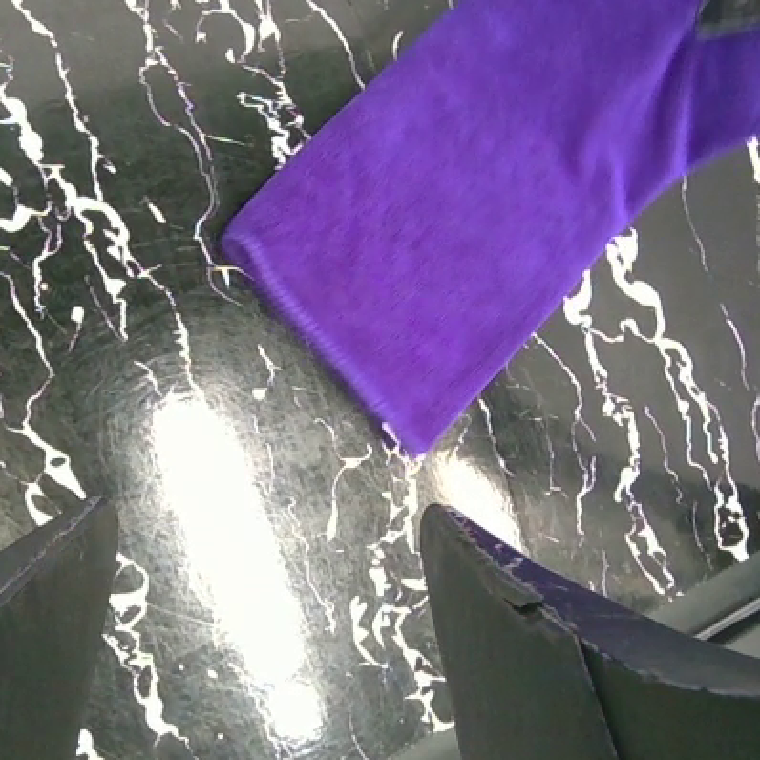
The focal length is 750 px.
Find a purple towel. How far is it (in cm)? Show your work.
Pixel: (442, 214)
Endpoints: (420, 38), (606, 241)
Apparent size = √((606 - 420)² + (241 - 38)²) = 275 px
Actual size ≈ 14.1 cm
Distance from the camera = focal length · actual size / apparent size = 750 · 14.1 / 275 = 38.5 cm
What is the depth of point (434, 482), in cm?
38.2
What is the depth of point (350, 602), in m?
0.37
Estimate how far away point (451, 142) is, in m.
0.36
